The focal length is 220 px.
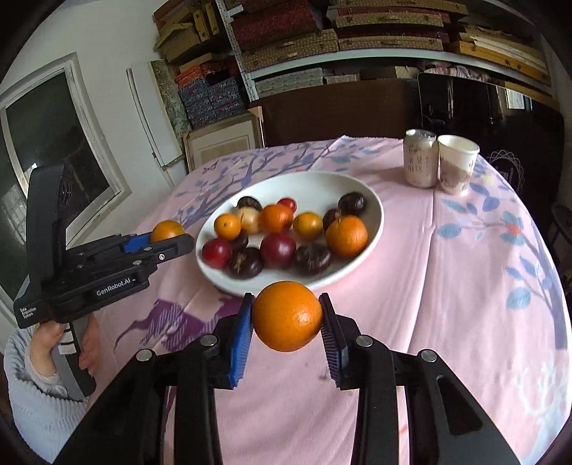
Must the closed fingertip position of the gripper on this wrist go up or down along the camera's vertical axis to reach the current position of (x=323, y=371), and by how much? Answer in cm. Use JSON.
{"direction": "down", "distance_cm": 7.3}

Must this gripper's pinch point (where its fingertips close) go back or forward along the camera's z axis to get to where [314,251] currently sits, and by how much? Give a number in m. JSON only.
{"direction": "forward", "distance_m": 0.103}

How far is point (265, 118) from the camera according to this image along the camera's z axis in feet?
3.649

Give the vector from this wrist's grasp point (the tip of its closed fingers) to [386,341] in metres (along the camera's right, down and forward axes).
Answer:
(0.086, 0.049, 0.038)

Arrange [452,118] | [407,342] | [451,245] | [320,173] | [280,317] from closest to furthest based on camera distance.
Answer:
[280,317] < [407,342] < [451,245] < [320,173] < [452,118]

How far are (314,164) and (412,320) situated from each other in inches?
14.90

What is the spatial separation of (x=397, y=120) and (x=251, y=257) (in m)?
1.028

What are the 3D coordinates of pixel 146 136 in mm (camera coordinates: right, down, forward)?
(-939, -719, 1116)

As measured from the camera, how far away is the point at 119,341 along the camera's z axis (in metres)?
0.232

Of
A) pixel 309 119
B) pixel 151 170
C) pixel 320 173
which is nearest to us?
pixel 320 173

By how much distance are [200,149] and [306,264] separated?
1.424m

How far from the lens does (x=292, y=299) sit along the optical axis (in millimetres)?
99

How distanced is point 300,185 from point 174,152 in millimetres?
1401

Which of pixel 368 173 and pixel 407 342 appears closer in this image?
pixel 407 342

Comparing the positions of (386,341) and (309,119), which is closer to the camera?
(386,341)

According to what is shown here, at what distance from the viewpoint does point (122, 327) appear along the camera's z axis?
251mm

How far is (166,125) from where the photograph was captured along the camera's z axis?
122.3 centimetres

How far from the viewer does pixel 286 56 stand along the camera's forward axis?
0.822 meters

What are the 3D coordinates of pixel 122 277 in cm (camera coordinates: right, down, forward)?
(-10.2, 2.1, 10.8)

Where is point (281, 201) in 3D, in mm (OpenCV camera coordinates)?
(-8, -62, 316)

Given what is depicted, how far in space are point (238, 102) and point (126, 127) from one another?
2.467 ft

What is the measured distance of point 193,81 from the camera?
1127mm

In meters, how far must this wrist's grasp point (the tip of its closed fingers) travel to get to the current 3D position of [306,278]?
0.108

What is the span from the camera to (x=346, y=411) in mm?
132

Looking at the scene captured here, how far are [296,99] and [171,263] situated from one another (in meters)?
1.063

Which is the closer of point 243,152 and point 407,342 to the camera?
point 407,342

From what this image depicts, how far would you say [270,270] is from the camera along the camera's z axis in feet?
0.838
